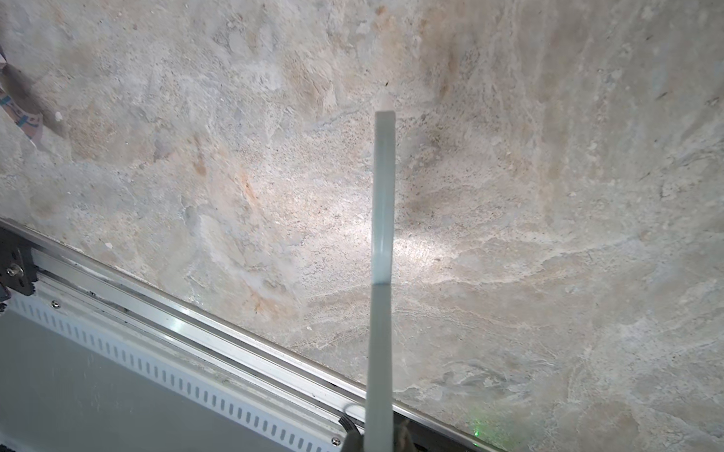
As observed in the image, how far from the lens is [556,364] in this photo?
0.24 metres

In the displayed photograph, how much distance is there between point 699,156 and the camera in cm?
17.9

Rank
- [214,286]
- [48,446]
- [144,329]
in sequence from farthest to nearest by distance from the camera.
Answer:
[48,446] → [144,329] → [214,286]

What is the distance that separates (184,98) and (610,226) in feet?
0.99

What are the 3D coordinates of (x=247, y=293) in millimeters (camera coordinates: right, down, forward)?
(-105, 61, 304)

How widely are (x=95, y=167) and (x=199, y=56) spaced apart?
0.495 ft

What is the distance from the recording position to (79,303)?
0.38m

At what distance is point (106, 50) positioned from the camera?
0.26 meters

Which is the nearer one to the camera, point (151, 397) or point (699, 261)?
point (699, 261)

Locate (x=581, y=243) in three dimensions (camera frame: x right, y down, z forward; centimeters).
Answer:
(14.2, 1.2, 20.9)

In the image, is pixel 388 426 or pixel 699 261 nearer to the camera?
pixel 388 426

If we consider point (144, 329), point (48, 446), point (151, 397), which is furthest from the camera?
point (48, 446)

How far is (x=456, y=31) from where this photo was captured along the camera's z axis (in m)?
0.20

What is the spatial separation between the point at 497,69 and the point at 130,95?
10.44 inches

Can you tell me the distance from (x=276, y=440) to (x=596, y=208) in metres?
0.37

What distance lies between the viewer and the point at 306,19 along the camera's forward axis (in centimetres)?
21.6

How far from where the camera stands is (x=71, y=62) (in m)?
0.28

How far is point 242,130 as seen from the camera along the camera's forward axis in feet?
0.83

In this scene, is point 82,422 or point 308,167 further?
point 82,422

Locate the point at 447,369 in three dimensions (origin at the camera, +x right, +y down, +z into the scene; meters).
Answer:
(0.073, 0.115, 0.269)

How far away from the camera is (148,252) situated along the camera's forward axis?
0.32 meters

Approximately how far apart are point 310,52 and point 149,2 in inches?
4.61

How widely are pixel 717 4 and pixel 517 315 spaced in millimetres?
182
